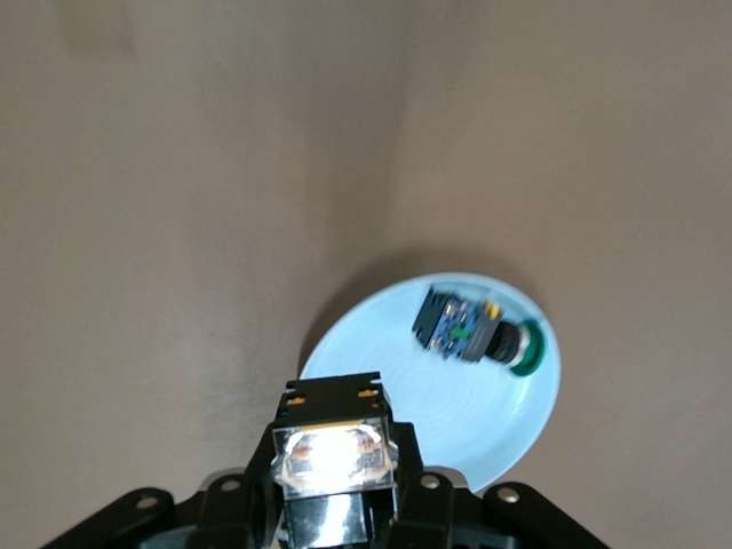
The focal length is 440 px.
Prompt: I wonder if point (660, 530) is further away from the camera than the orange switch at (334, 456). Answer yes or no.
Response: yes

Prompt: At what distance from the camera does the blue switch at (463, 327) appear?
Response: ~26.3cm

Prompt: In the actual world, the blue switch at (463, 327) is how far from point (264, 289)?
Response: ~12.0cm

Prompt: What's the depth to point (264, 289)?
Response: ~26.2cm

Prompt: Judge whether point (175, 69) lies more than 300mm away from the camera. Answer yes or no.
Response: no

